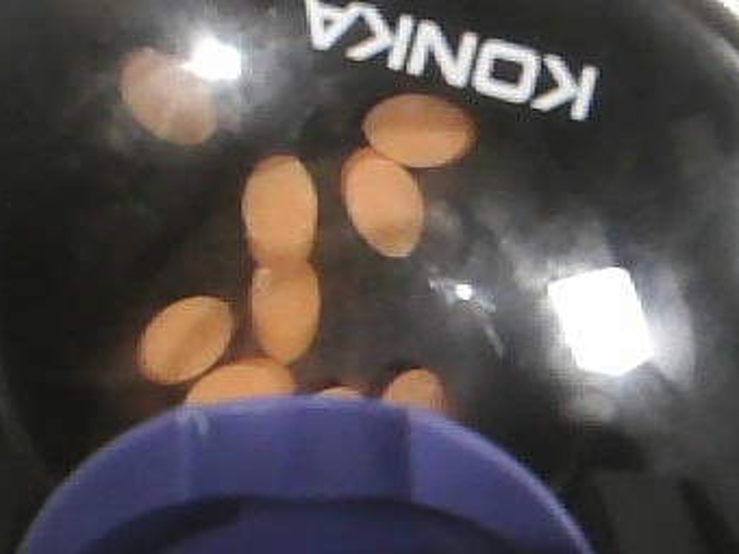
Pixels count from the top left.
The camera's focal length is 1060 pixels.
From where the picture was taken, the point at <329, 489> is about 90 mm away.
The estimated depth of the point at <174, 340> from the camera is 207 mm.
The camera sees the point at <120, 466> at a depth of 88 mm.
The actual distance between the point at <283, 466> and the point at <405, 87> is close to 106 mm.
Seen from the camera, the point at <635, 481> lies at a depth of 106 mm.
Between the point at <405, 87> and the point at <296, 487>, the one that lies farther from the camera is the point at <405, 87>.
